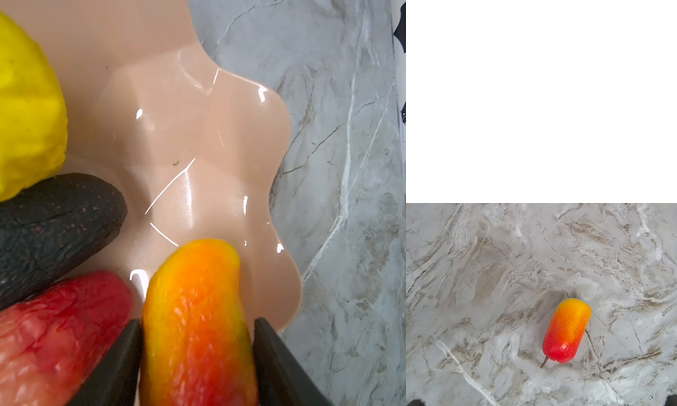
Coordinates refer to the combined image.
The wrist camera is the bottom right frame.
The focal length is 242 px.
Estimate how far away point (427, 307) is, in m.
0.33
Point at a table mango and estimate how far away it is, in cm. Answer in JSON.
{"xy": [565, 330], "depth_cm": 27.8}
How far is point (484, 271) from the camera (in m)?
0.35
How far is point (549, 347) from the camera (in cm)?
27.5
